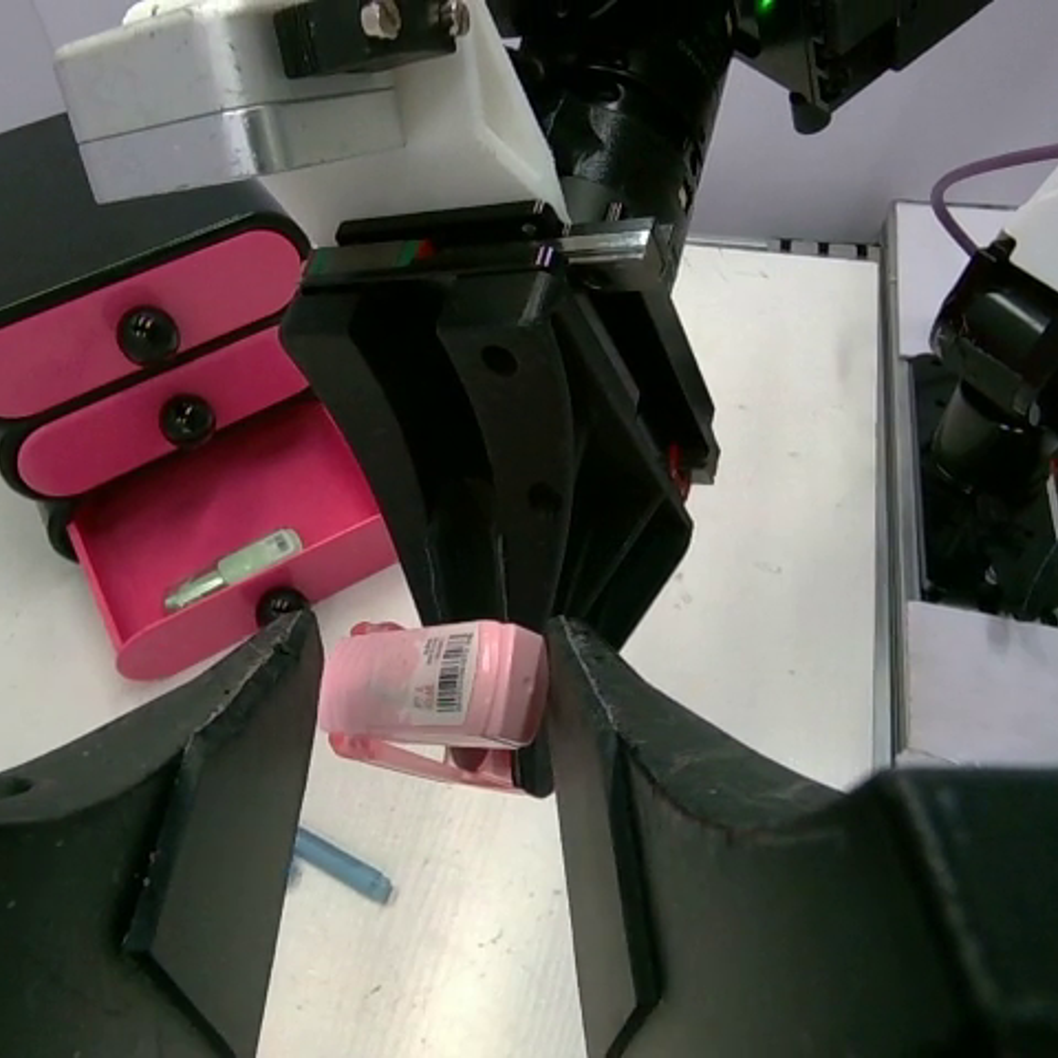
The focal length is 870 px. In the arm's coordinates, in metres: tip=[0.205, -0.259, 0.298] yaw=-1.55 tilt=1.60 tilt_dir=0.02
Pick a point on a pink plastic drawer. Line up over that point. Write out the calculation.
Pink plastic drawer: at (76, 452)
Where the gripper would land: (458, 768)
Gap right in the picture ≈ -0.221 m
Gap up in the picture ≈ 0.252 m
Picture right, in the arm's axes = (cos(yaw), sin(yaw)) = (cos(-1.55), sin(-1.55)) = (0.021, -1.000)
Picture up, in the arm's axes = (-sin(yaw), cos(yaw)) = (1.000, 0.021)
Move = gap right × picture right + gap up × picture up = -0.221 × (0.021, -1.000) + 0.252 × (1.000, 0.021) = (0.247, 0.226) m
Target = tip + move = (0.205, -0.259) + (0.247, 0.226) = (0.452, -0.033) m
Length of the move = √(0.247² + 0.226²) = 0.335 m
Already lined up (within 0.02 m)? 0.335 ≥ 0.02, so no
